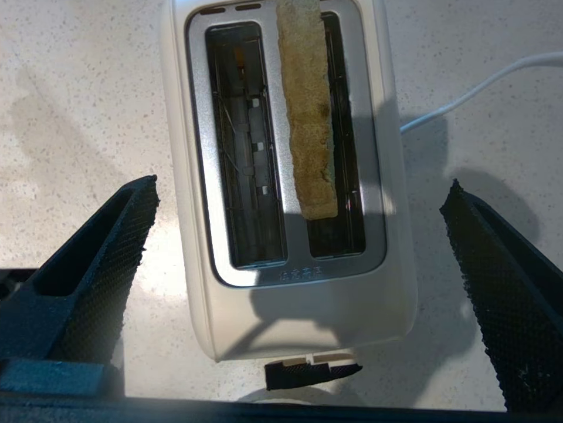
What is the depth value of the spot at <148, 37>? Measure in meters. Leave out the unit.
0.359

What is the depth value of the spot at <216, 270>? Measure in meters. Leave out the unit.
0.201

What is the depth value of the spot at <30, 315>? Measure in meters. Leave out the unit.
0.067

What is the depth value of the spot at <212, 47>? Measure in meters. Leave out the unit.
0.207

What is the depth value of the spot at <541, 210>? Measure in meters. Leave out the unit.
0.385

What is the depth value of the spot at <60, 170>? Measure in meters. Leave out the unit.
0.362

